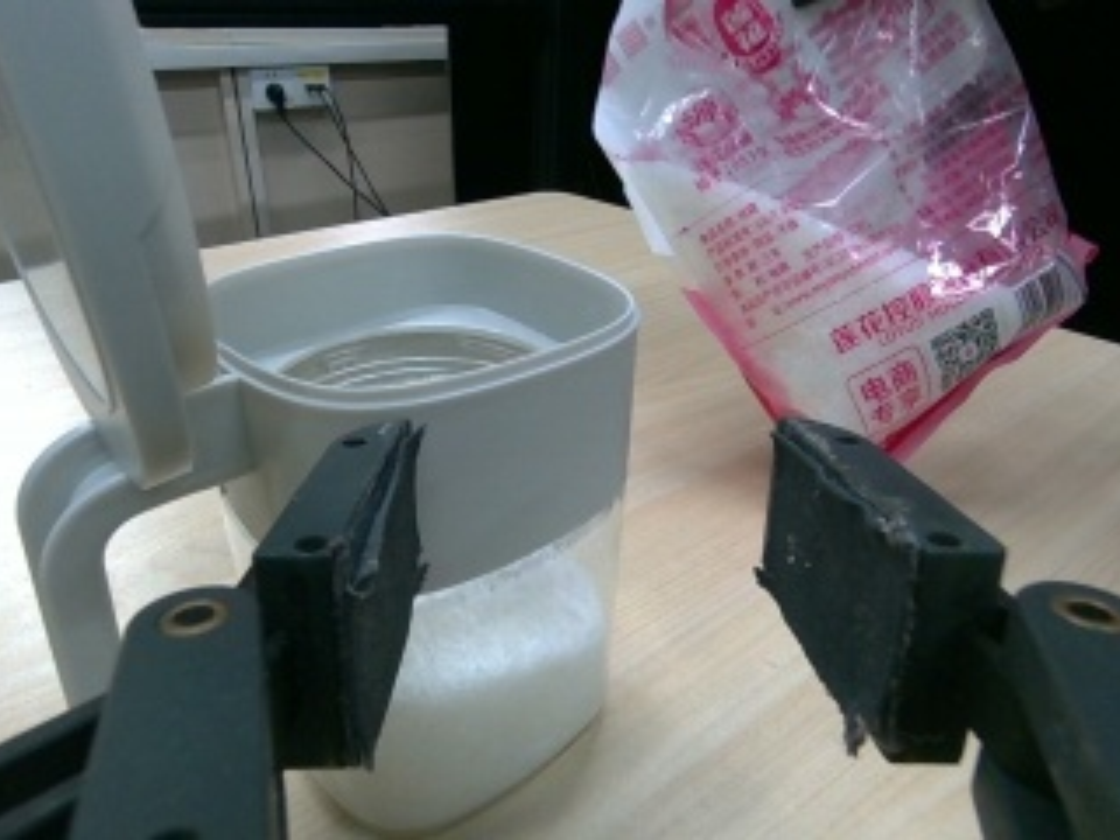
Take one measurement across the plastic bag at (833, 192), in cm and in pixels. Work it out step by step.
True span ~ 13.3 cm
Edges: (683, 268), (1027, 96)
Span in pixels = sqrt((1027 - 683)**2 + (268 - 96)**2) = 385 px
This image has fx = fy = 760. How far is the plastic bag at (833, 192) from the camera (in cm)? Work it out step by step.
Distance = focal length * true span / span in pixels = 760 * 13.3 / 385 = 26.3 cm
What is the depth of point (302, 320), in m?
0.161
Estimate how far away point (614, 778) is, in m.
0.170
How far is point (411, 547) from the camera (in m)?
0.099
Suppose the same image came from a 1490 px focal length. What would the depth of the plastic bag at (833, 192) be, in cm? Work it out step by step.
Distance = focal length * true span / span in pixels = 1490 * 13.3 / 385 = 51.5 cm
